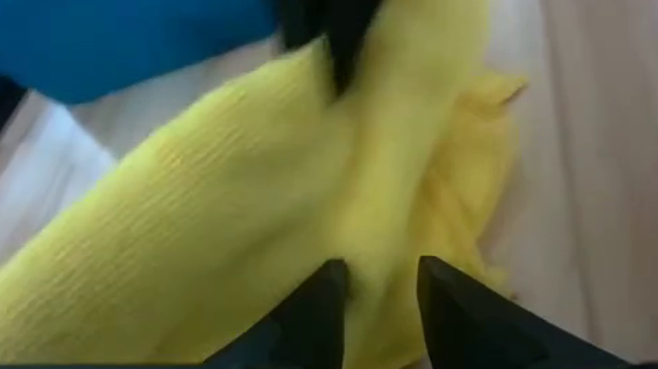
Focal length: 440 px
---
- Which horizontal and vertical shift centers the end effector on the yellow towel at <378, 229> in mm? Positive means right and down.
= (-1, -13)
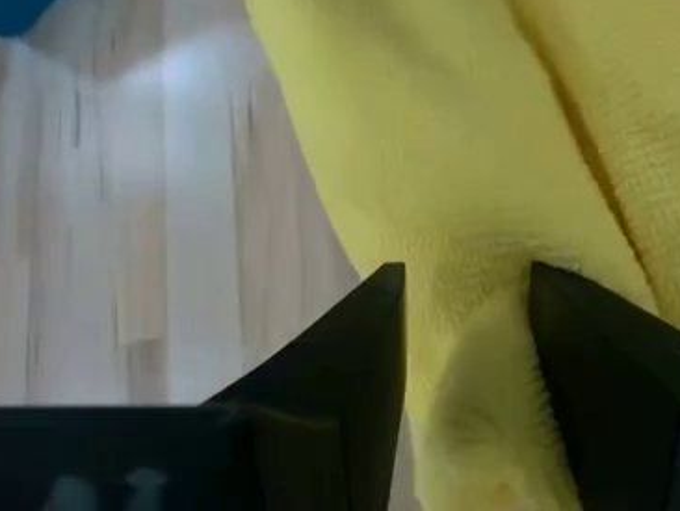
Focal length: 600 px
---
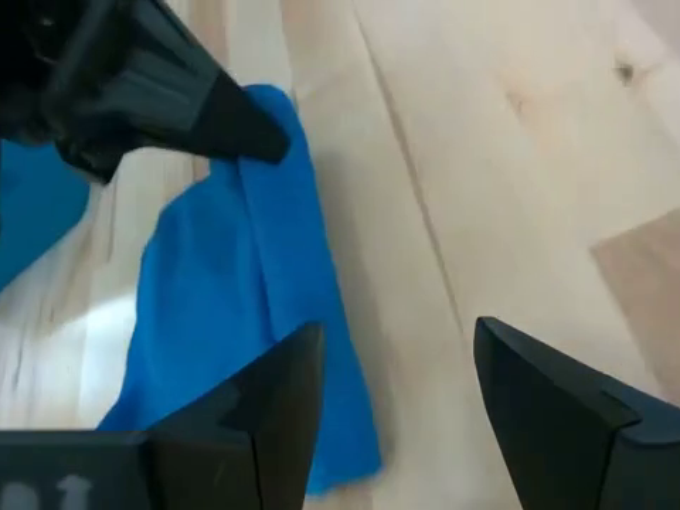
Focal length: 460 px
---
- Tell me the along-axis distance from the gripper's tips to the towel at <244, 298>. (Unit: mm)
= 75
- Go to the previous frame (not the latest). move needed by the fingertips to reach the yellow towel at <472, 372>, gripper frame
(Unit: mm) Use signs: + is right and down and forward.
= (+0, +8, -14)
